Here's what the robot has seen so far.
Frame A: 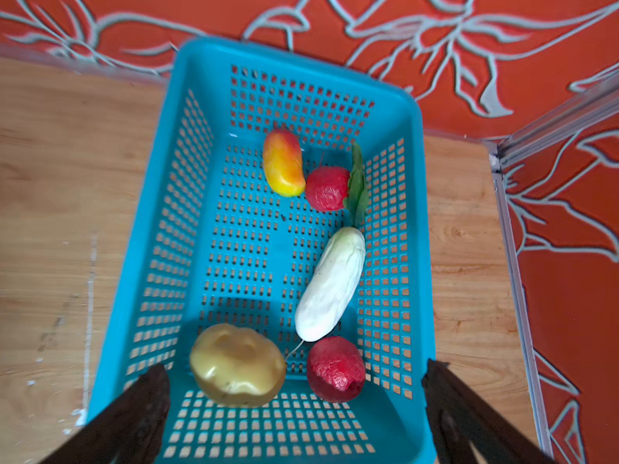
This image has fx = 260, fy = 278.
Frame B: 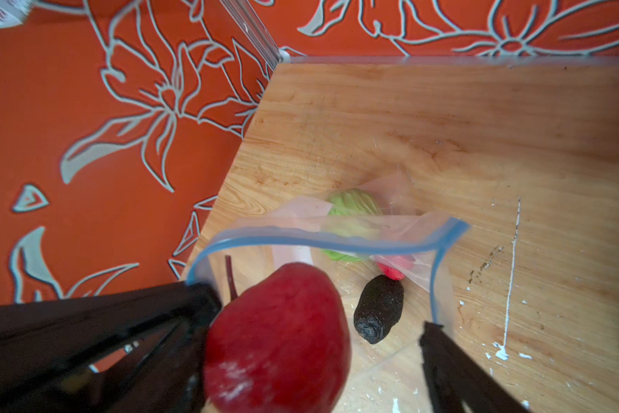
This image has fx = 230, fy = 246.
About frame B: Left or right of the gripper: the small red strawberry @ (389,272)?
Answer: Should be right.
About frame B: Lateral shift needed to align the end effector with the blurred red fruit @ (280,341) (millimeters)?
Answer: It comes to 12 millimeters left.
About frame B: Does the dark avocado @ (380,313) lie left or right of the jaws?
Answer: Should be right.
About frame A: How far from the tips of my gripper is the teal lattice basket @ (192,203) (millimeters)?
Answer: It's 233 millimeters.
